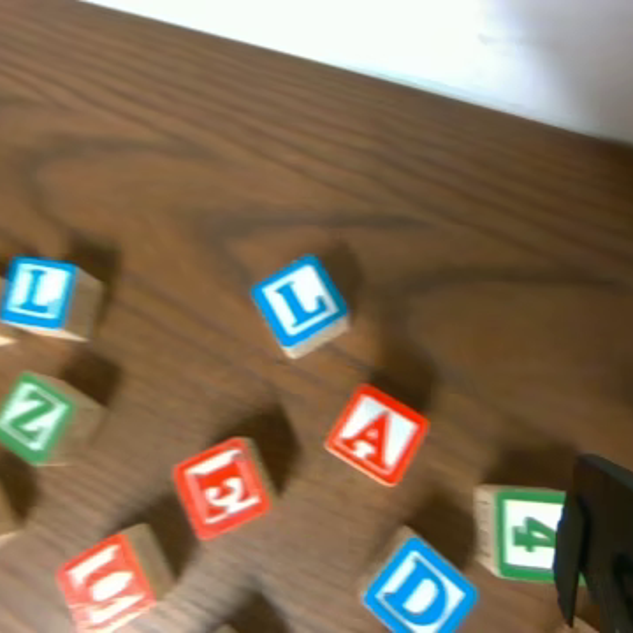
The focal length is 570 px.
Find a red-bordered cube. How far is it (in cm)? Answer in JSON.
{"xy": [380, 428], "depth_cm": 21.5}
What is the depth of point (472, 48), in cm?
24.0
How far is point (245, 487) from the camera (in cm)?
21.8
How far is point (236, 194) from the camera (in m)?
0.280
